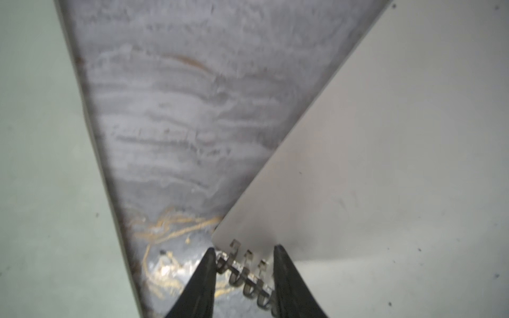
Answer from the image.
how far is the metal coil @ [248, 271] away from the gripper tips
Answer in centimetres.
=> 0.8 cm away.
